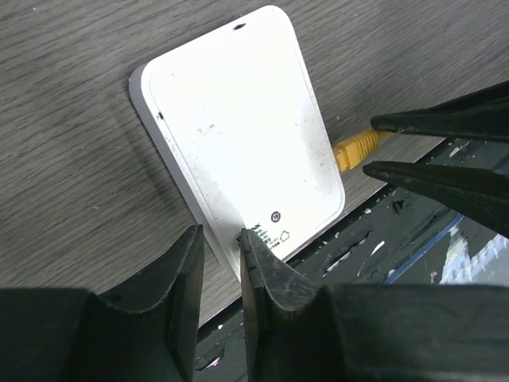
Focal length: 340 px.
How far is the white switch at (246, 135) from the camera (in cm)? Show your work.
Real size ≈ 10.3 cm
Opposite edges: (199, 37), (301, 249)
Apparent size = √((301 - 199)² + (249 - 37)²) = 235 px
Depth = focal length × real size / apparent size = 340 × 10.3 / 235 = 14.9 cm
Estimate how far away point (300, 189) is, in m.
0.158
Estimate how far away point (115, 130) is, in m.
0.139
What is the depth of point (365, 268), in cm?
22.5
